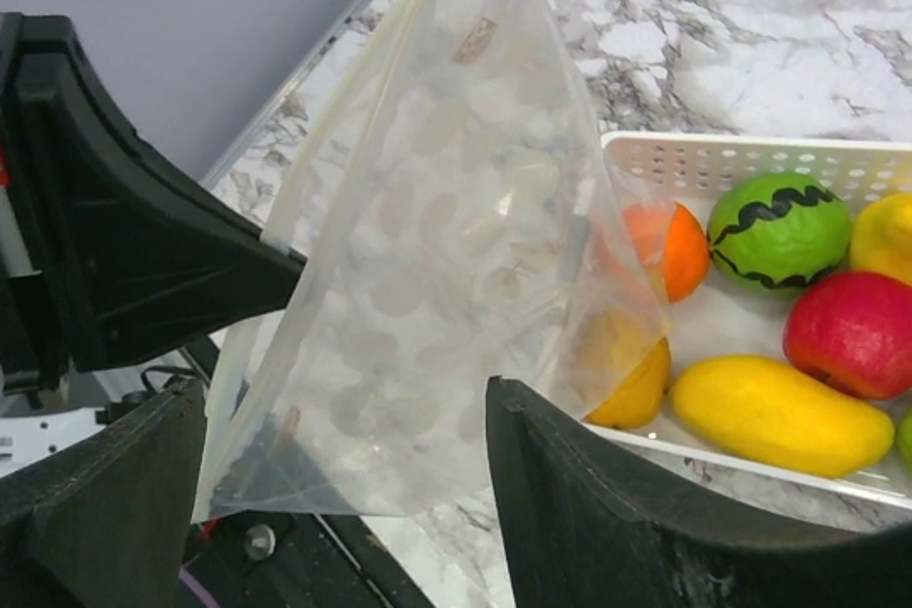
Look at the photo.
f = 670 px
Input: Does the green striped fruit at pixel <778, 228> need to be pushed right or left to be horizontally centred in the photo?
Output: Left
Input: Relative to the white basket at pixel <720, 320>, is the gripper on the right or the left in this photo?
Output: Left
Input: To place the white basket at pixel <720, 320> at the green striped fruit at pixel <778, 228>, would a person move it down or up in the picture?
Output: Up
